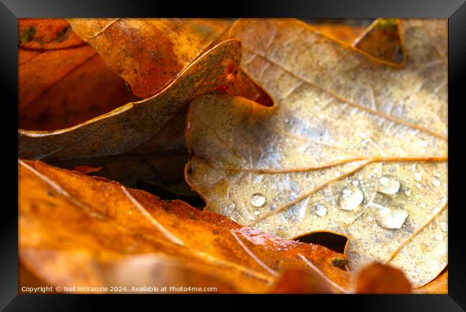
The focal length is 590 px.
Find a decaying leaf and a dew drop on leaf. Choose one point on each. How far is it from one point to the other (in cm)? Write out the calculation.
Decaying leaf: at (148, 238), depth ≈ 9.3 cm
Dew drop on leaf: at (391, 218), depth ≈ 11.0 cm
Offset across the image ≈ 4.3 cm
Depth offset = 11.0 − 9.3 = 1.7 cm
Total distance = √(offset across the image² + depth offset²) = √(4.3² + 1.7²) = 4.6 cm
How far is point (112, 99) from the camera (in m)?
0.126
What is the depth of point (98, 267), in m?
0.086
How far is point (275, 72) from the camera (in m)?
0.128
